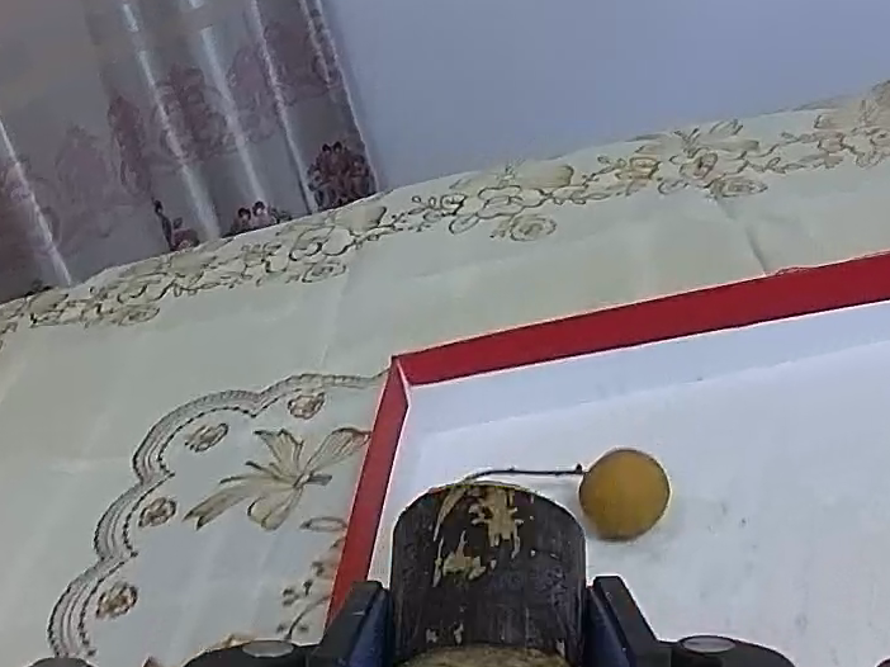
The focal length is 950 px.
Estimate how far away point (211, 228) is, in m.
1.211
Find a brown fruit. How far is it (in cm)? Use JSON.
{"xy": [624, 491], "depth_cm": 27.4}
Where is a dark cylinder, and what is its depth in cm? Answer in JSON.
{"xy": [483, 559], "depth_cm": 13.3}
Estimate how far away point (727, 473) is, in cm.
29.7
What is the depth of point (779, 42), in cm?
109.6
